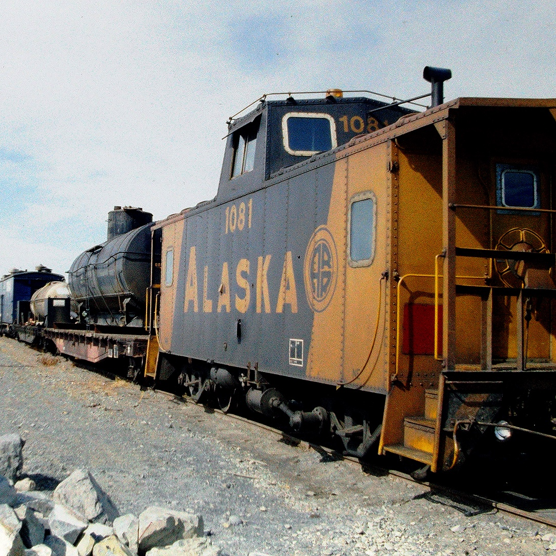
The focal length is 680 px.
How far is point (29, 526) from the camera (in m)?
4.234
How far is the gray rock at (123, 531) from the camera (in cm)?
455.1
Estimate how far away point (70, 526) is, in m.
4.426
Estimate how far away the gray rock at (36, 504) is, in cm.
493.0
